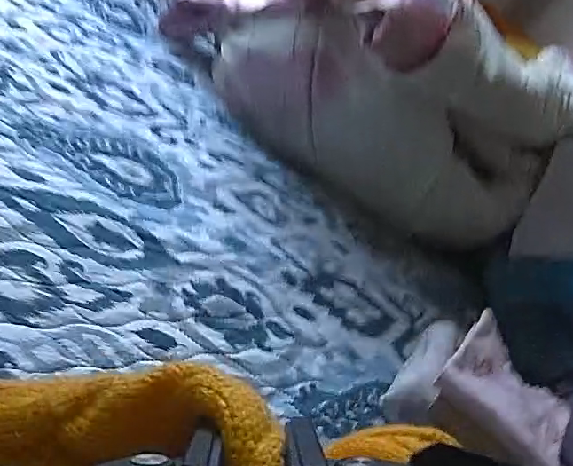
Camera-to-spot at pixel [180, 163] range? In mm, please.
823mm
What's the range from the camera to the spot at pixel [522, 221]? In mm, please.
1064mm
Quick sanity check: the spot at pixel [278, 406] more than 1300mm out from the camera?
no
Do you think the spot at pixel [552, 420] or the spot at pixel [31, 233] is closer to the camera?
the spot at pixel [31, 233]
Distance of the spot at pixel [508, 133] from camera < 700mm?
no
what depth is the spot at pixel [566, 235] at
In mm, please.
1038mm
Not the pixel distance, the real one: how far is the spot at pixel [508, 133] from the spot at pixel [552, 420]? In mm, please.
489mm
